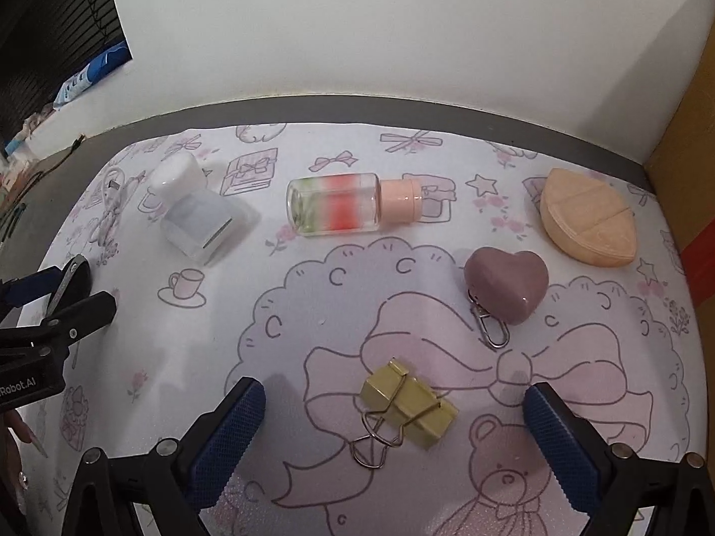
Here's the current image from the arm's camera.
How wide is the purple heart keychain, for grasping purposes?
A) 2.1 centimetres B) 3.2 centimetres

B

Of the purple heart keychain and the peach leaf-shaped sponge, which lies nearer to the camera?
A) the peach leaf-shaped sponge B) the purple heart keychain

B

How far off is the white-capped bottle seen at (198, 212) from the yellow binder clip seen at (406, 408)?
A) 14.4 centimetres B) 7.3 centimetres C) 20.1 centimetres D) 10.3 centimetres

A

Could you estimate how far the white-capped bottle is from the camera?
A) 20.6 centimetres B) 14.0 centimetres

B

